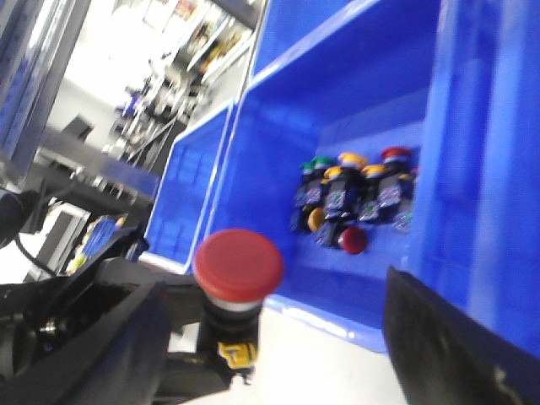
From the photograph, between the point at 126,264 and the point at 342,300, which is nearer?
the point at 126,264

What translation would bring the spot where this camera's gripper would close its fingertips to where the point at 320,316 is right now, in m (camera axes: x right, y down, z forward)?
(0.042, 0.075, 0.242)

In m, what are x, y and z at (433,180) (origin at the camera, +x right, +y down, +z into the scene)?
(0.111, -0.008, 0.281)

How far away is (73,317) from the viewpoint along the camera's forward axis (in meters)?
0.21

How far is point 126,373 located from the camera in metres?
0.09

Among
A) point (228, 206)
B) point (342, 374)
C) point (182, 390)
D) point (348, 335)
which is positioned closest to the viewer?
point (182, 390)

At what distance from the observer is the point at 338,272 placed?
0.59 meters

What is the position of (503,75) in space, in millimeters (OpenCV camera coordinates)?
(146, -73, 260)

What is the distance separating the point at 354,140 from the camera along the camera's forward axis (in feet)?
2.14

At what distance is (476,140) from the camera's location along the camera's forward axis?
29.3cm

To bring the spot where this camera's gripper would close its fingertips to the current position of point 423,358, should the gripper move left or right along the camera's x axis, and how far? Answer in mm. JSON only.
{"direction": "right", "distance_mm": 31}

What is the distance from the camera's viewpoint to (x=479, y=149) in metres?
0.29

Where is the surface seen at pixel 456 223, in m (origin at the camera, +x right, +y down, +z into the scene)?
(0.129, 0.021, 0.287)

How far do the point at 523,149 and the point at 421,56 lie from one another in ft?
0.92

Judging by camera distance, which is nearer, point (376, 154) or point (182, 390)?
point (182, 390)

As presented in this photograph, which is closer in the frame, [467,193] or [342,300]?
[467,193]

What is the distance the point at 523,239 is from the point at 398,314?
0.545 feet

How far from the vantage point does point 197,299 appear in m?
0.23

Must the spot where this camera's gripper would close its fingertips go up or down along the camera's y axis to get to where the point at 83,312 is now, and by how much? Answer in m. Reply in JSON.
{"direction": "down", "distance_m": 0.032}

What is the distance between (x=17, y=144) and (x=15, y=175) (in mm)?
206

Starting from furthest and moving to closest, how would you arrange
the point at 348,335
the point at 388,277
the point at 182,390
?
the point at 348,335 > the point at 182,390 > the point at 388,277

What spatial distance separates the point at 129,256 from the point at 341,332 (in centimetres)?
17.3

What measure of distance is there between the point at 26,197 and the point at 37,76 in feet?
2.65

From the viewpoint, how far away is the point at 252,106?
2.249 ft

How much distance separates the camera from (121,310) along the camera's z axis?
3.74 inches

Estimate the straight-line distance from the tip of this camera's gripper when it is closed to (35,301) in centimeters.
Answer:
14.7
